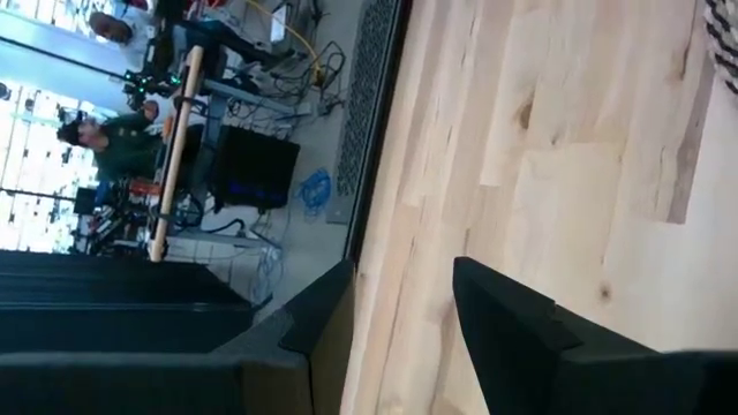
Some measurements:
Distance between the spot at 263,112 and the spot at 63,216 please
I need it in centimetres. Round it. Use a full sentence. The spot at 263,112 and the spot at 63,216 are 213 cm apart.
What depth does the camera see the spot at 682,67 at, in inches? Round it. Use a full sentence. From the lens, the spot at 682,67 is about 10 in away.
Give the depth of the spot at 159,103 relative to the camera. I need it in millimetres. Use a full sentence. In camera coordinates, the spot at 159,103 has a depth of 2551 mm.
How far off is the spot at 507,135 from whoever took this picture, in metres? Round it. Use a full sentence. The spot at 507,135 has a depth from the camera of 0.37 m.
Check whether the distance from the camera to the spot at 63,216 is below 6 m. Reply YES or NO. YES.
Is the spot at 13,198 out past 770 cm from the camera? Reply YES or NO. NO.
